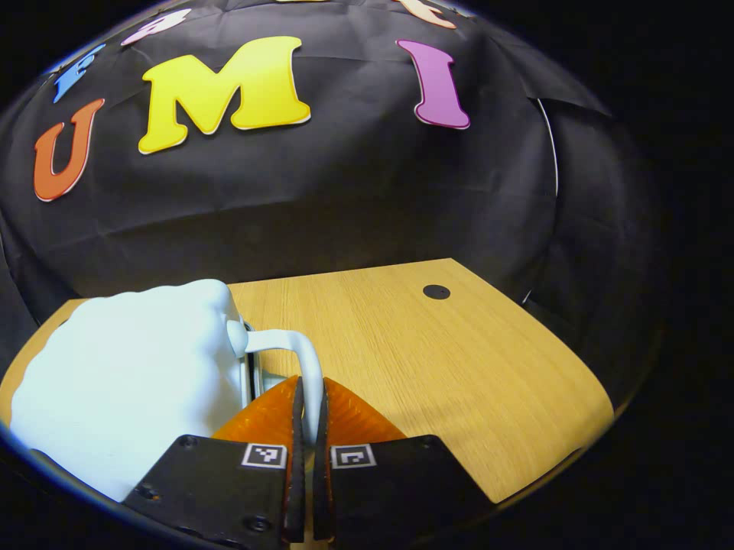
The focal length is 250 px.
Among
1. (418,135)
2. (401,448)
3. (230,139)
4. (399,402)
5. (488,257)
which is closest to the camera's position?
(401,448)

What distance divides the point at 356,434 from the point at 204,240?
1.503ft

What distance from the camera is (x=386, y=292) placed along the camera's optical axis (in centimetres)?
44.0

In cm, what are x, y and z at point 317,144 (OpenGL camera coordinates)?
(-7.6, 26.6, -36.9)

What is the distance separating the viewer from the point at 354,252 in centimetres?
49.9

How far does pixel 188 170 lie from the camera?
0.31 m

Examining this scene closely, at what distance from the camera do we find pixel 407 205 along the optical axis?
0.48 meters

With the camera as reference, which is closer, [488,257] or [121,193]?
[121,193]

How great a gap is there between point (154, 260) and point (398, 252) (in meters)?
0.54

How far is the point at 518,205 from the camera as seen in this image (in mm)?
540

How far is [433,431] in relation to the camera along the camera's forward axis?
197 mm

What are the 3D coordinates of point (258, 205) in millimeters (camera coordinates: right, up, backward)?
(-192, 146, -388)

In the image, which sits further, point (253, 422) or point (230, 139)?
point (230, 139)

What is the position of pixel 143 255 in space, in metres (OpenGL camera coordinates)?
(-0.459, 0.050, -0.343)

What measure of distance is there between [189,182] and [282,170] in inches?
6.96

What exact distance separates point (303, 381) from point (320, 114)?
45.7 cm

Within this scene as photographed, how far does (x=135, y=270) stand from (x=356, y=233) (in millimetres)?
501

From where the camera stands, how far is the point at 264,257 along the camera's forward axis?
444 millimetres

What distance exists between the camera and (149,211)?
0.31m

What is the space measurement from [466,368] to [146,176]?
646mm

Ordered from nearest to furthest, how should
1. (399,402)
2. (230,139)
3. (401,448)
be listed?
(401,448)
(399,402)
(230,139)

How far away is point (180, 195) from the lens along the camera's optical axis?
1.068 feet

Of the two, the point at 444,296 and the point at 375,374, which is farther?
the point at 444,296
